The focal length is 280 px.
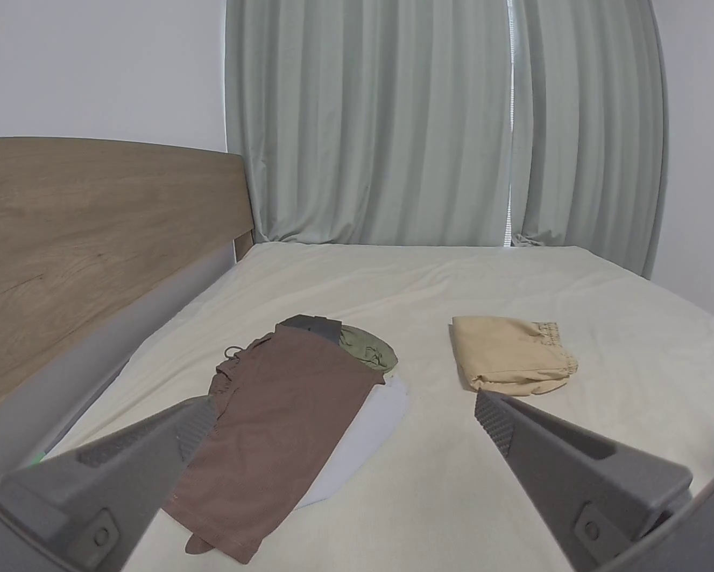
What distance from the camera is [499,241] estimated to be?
1.517m

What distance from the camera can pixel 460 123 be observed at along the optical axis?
4.120ft

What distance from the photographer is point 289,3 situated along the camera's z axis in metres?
0.952

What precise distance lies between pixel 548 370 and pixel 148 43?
4.499 ft

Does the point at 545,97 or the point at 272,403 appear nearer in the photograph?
the point at 272,403

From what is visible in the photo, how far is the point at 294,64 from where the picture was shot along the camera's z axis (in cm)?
110.2

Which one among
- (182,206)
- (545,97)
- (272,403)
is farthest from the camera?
(545,97)

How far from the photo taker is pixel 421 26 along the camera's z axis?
1.050m

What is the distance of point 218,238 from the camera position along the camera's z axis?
1.029 meters

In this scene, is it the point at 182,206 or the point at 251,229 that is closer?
the point at 182,206

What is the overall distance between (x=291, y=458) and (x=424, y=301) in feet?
2.020

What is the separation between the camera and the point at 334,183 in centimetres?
138.2

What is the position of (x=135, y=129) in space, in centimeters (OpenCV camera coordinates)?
(-62.6, -43.1, 57.3)

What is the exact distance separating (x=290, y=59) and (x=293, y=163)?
537 millimetres

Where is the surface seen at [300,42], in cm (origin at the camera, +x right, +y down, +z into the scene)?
(-26.7, -119.4, 106.0)

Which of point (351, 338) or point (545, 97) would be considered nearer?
point (351, 338)

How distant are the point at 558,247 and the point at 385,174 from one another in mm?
1180

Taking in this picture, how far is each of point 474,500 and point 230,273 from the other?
1.011 m

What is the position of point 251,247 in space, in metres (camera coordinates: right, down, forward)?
(-0.571, -0.204, 1.440)

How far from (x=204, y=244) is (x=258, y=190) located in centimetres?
54.5

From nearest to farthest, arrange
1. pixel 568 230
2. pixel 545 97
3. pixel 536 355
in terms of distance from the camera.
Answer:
pixel 536 355 < pixel 545 97 < pixel 568 230

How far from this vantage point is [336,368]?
1.633 feet

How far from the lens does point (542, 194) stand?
1.379 m
